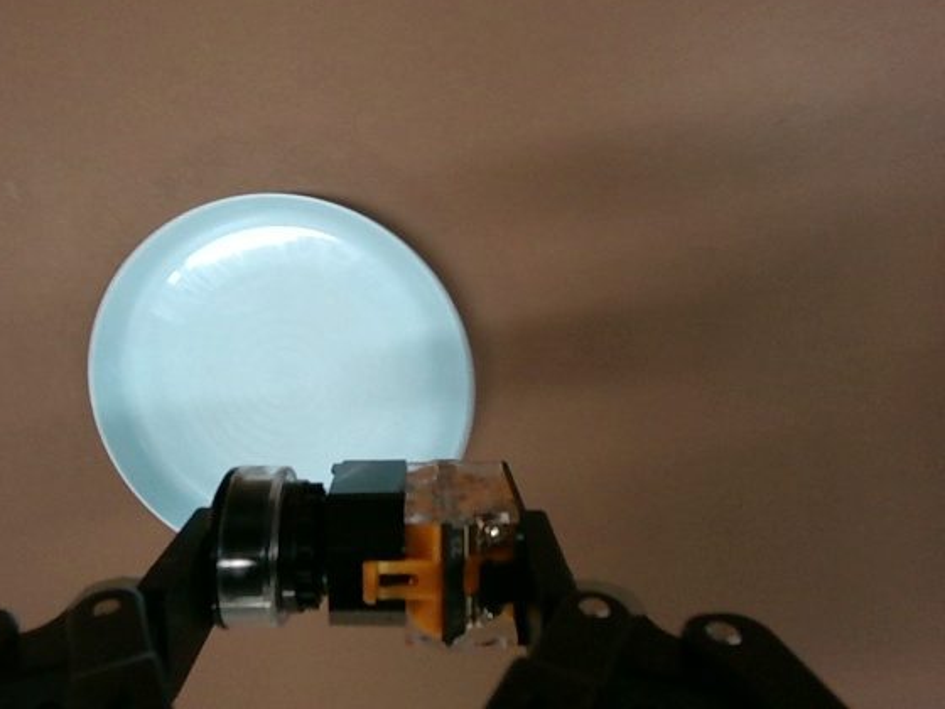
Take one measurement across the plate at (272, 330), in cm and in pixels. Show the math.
True size: about 17.9 cm
Edges: (90, 392), (449, 300)
Apparent size = sqrt((449 - 90)^2 + (392 - 300)^2) = 371 px
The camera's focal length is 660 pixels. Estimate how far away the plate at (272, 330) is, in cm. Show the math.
Distance from the camera = focal length * true size / apparent size = 660 * 17.9 / 371 = 31.8 cm
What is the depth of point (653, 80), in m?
0.297
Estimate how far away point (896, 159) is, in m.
0.298
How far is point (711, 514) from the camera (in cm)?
33.3
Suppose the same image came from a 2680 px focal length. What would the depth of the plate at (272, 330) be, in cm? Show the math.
Distance from the camera = focal length * true size / apparent size = 2680 * 17.9 / 371 = 129.3 cm
